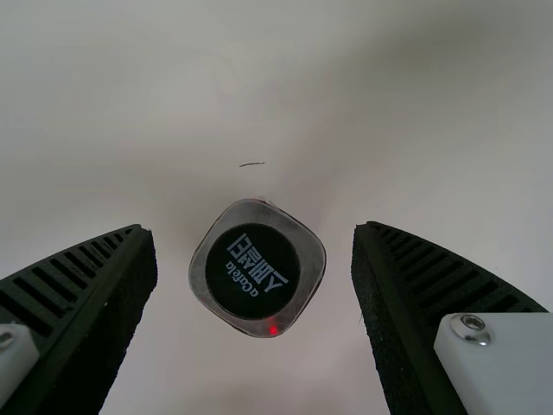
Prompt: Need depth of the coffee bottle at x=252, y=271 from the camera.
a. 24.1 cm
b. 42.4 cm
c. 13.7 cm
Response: c.

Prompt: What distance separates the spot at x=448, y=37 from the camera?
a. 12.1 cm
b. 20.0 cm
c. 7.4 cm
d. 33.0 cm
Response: d.

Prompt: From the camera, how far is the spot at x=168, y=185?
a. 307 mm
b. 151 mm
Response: a.

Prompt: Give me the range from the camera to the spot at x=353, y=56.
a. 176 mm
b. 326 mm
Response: b.

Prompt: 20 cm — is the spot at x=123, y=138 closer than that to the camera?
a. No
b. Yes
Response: a.

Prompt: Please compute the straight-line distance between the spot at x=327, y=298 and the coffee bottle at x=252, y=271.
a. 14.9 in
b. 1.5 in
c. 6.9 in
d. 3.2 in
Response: c.

